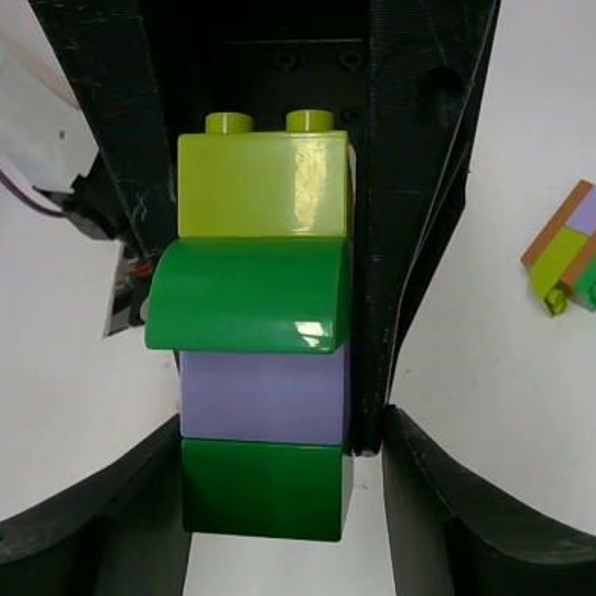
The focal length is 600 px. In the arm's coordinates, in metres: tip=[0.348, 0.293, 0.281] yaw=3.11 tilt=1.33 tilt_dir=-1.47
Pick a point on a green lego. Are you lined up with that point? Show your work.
Green lego: at (247, 488)
Where the gripper would land if it went straight down: (292, 425)
Offset right in the image ≈ 0.007 m, after correcting for the viewing angle (in raw pixels, the point is left of the landing spot)
Offset up in the image ≈ -0.021 m
Image right, in the arm's axes = (cos(yaw), sin(yaw)) = (cos(3.11), sin(3.11)) = (-1.000, 0.032)
Image up, in the arm's axes = (-sin(yaw), cos(yaw)) = (-0.032, -1.000)
Move = offset right · image right + offset up · image up = 0.007 · (-1.000, 0.032) + (-0.021) · (-0.032, -1.000) = (-0.006, 0.021) m
Target = tip + move = (0.348, 0.293) + (-0.006, 0.021) = (0.342, 0.314) m
Distance to move = √((-0.006)² + 0.021²) = 0.022 m
Lined up (within 0.02 m)? 0.022 ≥ 0.02, so no
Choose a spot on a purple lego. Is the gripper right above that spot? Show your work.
Purple lego: at (257, 397)
Where the gripper would land if it went straight down: (292, 425)
Offset right in the image ≈ 0.014 m, after correcting for the viewing angle (in raw pixels, the point is left of the landing spot)
Offset up in the image ≈ -0.006 m, after correcting for the viewing angle (in raw pixels, the point is above the landing spot)
Image right, in the arm's axes = (cos(yaw), sin(yaw)) = (cos(3.11), sin(3.11)) = (-1.000, 0.032)
Image up, in the arm's axes = (-sin(yaw), cos(yaw)) = (-0.032, -1.000)
Move = offset right · image right + offset up · image up = 0.014 · (-1.000, 0.032) + (-0.006) · (-0.032, -1.000) = (-0.014, 0.006) m
Target = tip + move = (0.348, 0.293) + (-0.014, 0.006) = (0.334, 0.299) m
Distance to move = √((-0.014)² + 0.006²) = 0.015 m
Lined up (within 0.02 m)? 0.015 < 0.02, so yes
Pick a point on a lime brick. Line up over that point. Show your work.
Lime brick: at (282, 183)
Where the gripper would land if it went straight down: (292, 425)
Offset right in the image ≈ 0.028 m
Offset up in the image ≈ 0.028 m
Image right, in the arm's axes = (cos(yaw), sin(yaw)) = (cos(3.11), sin(3.11)) = (-1.000, 0.032)
Image up, in the arm's axes = (-sin(yaw), cos(yaw)) = (-0.032, -1.000)
Move = offset right · image right + offset up · image up = 0.028 · (-1.000, 0.032) + 0.028 · (-0.032, -1.000) = (-0.029, -0.027) m
Target = tip + move = (0.348, 0.293) + (-0.029, -0.027) = (0.319, 0.266) m
Distance to move = √((-0.029)² + (-0.027)²) = 0.040 m
Lined up before moving (within 0.02 m)? 0.040 ≥ 0.02, so no
